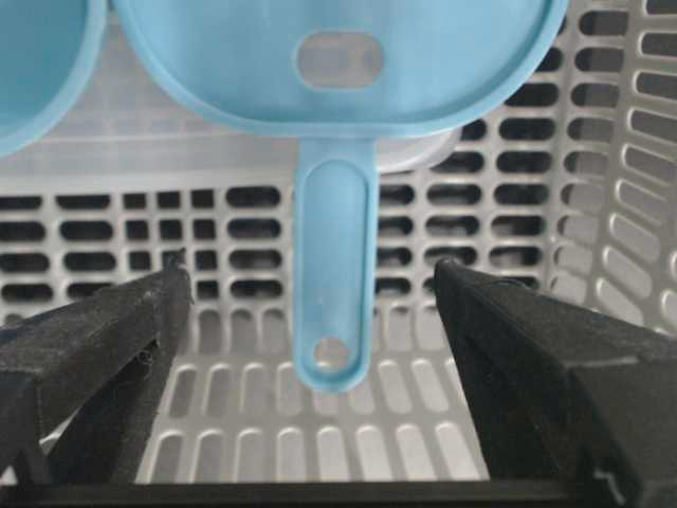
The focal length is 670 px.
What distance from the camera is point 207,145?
0.206 meters

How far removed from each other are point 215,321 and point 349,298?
0.353 ft

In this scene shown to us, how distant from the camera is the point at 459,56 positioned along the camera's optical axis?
0.621ft

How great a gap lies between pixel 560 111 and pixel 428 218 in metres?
0.070

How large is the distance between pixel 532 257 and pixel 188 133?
0.557 ft

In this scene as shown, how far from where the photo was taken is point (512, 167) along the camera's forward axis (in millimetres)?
289

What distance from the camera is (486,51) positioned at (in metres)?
0.188

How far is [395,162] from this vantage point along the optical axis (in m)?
0.203

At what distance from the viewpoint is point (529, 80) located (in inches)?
10.85

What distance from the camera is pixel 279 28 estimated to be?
0.627 feet

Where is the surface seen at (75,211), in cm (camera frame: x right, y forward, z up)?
(-10.6, 28.5, 1.6)

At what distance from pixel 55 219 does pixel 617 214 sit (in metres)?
0.232

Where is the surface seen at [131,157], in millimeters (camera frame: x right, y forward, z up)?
(-60, 207, 28)

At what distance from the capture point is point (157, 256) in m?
0.292

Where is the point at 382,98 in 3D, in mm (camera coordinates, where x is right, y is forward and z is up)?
(16, 194, 43)

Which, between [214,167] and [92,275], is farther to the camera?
[92,275]

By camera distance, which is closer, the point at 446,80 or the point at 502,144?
the point at 446,80

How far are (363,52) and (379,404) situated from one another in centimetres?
14.3

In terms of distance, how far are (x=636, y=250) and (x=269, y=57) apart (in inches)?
6.23

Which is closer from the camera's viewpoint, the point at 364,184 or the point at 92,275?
the point at 364,184

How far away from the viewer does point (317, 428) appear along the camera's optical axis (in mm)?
262
